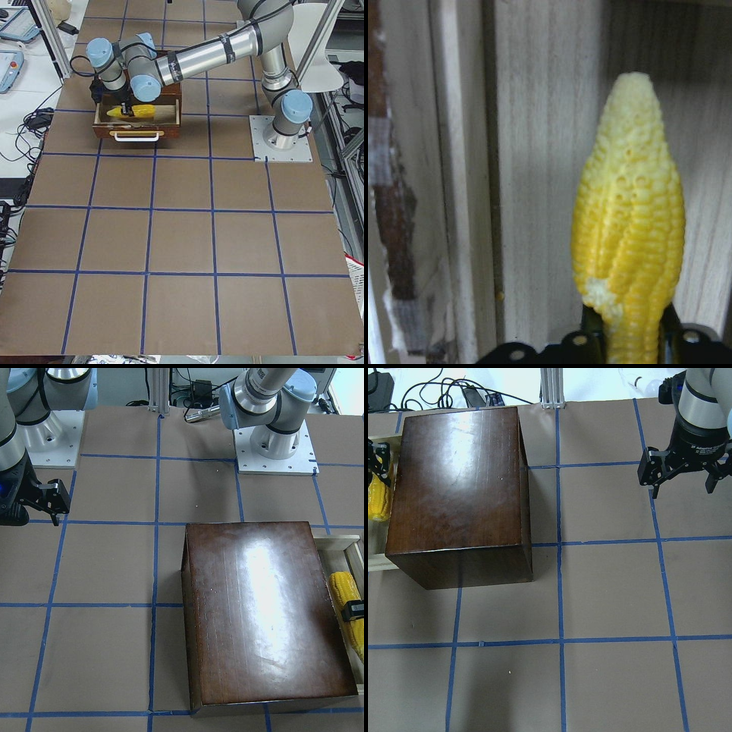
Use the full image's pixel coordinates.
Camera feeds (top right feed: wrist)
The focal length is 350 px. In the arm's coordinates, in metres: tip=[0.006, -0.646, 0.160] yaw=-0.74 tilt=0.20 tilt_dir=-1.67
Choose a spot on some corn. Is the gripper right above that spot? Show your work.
Corn: at (629, 227)
Spot straight below the gripper: (611, 265)
Offset right in the image ~ -0.005 m (as if seen from straight overhead; perspective puts the point's pixel right of the landing spot)
Offset up in the image ~ 0.053 m
Image right, in the arm's axes = (cos(yaw), sin(yaw)) = (cos(-0.74), sin(-0.74)) = (0.738, -0.674)
Image up, in the arm's axes = (-sin(yaw), cos(yaw)) = (0.674, 0.738)
Move = offset right * image right + offset up * image up = -0.005 * (0.738, -0.674) + 0.053 * (0.674, 0.738) = (0.032, 0.042) m
New position = tip + move = (0.006, -0.646) + (0.032, 0.042) = (0.038, -0.604) m
Length of the move = sqrt(0.032**2 + 0.042**2) = 0.053 m
Lined up (within 0.02 m)? 0.053 >= 0.02, so no
